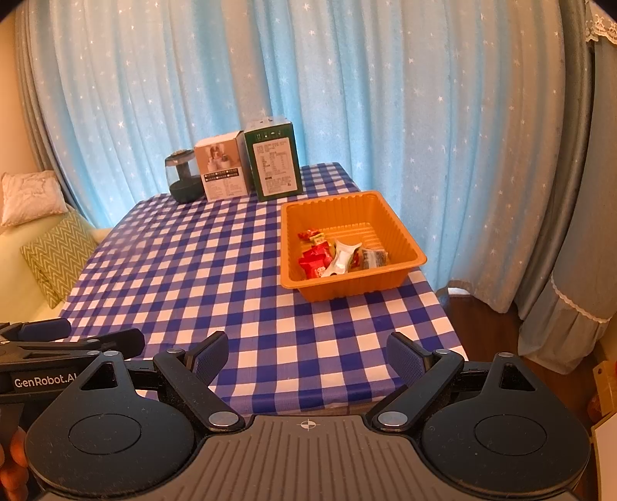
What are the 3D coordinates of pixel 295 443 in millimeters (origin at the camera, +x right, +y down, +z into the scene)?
(-2, 35, 50)

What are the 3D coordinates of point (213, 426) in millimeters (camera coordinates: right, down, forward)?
(-20, 35, 53)

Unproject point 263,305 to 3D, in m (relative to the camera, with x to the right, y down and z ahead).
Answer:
(-0.073, 0.063, 0.470)

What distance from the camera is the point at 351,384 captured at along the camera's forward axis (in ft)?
1.088

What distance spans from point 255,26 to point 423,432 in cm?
109.0

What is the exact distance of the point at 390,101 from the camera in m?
0.848

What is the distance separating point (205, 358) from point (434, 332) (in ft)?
1.160

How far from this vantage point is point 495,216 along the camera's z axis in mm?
1071

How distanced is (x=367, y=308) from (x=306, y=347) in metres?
0.113

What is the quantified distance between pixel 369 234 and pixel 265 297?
257 millimetres

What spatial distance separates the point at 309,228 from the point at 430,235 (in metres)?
0.702

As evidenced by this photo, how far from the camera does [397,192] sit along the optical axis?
1.072m

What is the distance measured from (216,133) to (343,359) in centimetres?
103.6

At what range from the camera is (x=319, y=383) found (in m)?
0.338

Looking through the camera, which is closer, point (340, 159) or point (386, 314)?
point (386, 314)

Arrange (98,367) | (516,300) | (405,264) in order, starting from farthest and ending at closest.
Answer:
(516,300), (405,264), (98,367)

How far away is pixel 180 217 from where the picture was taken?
0.798 meters

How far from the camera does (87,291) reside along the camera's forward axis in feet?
1.835

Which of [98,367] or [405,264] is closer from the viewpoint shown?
[98,367]

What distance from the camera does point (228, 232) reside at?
0.677 m

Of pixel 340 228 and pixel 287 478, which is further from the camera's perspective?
pixel 340 228

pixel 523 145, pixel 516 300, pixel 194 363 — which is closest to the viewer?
pixel 194 363

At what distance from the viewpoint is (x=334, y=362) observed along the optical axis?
363 mm
